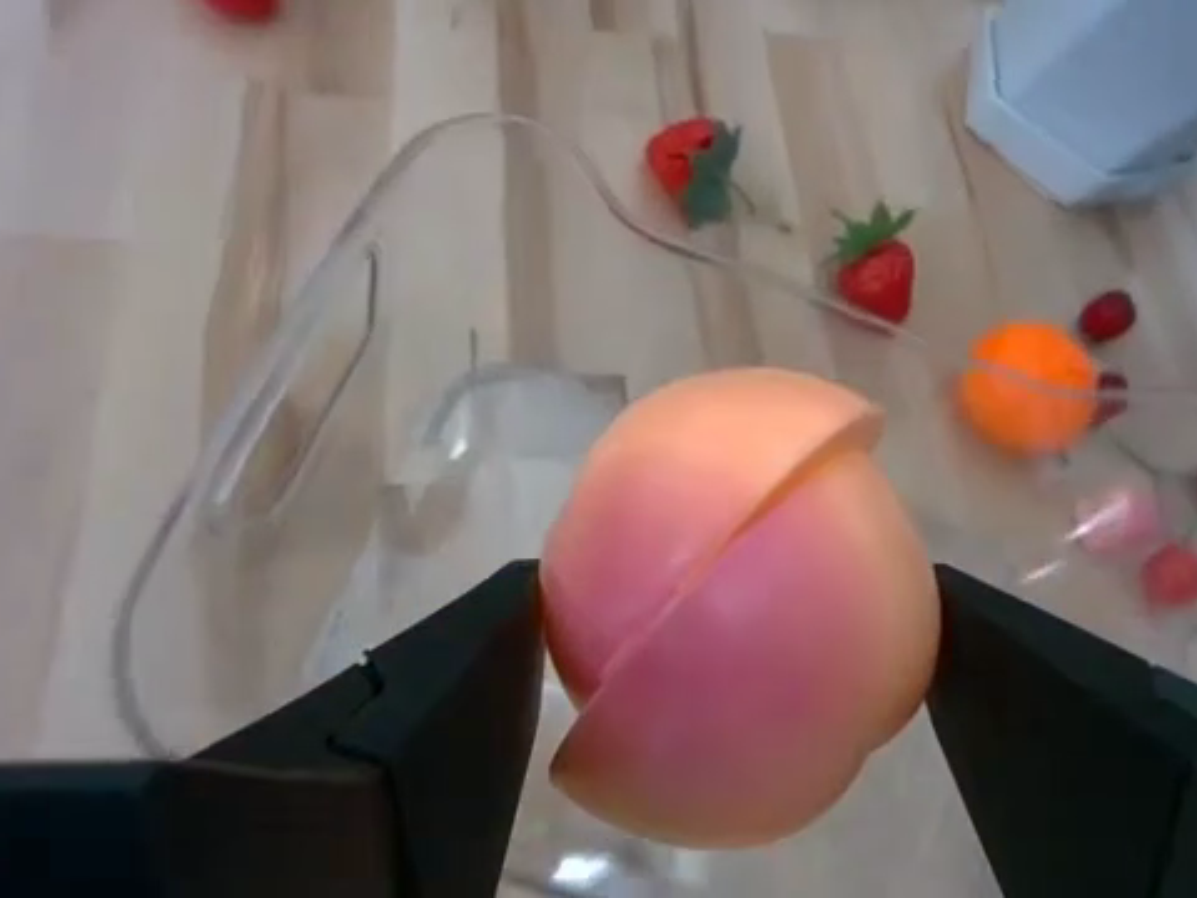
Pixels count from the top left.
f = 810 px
**Starting from the centre of the picture, which direction leads away from the fruit @ (1028, 402), left or right?**
Left

**Which of the fruit @ (1028, 402) or the strawberry @ (874, 258) survives longer if the picture is cropped upward from its bottom?**
The strawberry

**If air were blown at the strawberry @ (874, 258) from the photo's middle outward, which way would the strawberry @ (874, 258) be pushed, right or left?**
Right

